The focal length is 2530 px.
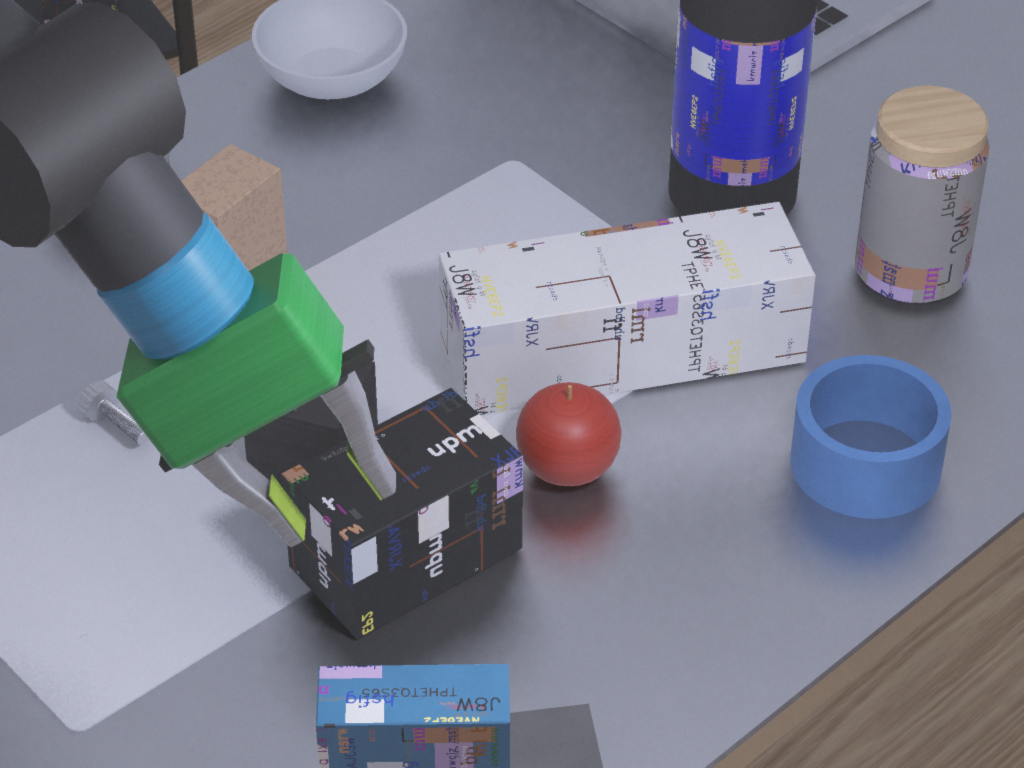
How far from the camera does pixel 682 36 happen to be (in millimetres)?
1626

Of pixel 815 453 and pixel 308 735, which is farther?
pixel 815 453

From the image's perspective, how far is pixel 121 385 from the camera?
112.5 cm

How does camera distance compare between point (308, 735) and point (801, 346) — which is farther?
point (801, 346)

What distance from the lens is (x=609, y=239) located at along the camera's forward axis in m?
1.576

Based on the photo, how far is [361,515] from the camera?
139.7cm

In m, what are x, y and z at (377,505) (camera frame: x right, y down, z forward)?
(-0.075, 0.067, 1.403)

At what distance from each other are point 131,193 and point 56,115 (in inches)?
2.04

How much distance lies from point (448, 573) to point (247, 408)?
1.151 feet

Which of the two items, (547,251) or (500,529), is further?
(547,251)

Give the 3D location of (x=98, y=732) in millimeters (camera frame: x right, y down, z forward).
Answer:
(-227, 191, 1388)

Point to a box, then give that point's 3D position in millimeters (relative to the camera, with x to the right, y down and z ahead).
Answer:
[414,527], at (-54, 80, 1407)

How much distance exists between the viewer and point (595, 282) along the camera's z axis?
154.6 cm

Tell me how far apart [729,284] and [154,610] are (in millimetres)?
399

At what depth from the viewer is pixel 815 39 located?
1.839 metres

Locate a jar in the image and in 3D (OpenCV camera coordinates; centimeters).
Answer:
(922, 194), at (25.6, -11.8, 157.9)

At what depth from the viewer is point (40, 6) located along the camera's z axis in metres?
2.695

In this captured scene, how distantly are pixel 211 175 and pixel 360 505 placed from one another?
30.1cm

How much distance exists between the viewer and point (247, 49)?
1.848 m
